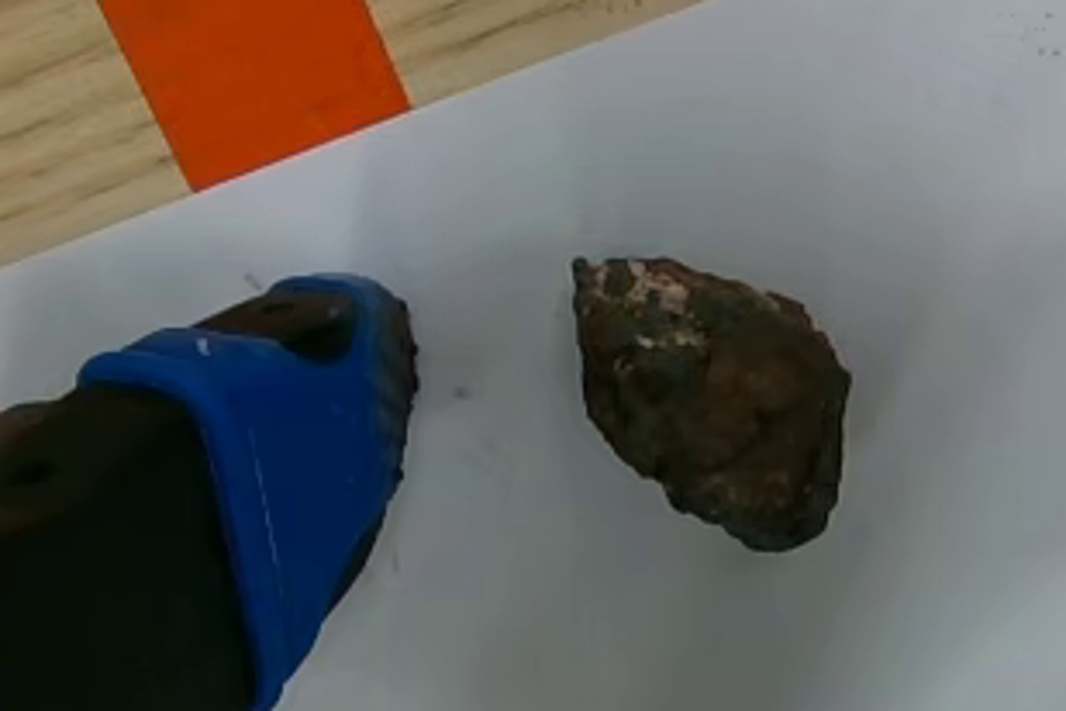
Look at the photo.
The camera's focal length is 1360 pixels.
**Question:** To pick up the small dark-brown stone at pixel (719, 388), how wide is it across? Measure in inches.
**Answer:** ~0.8 in

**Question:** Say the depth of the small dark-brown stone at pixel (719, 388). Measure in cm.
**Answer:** ~10.0 cm

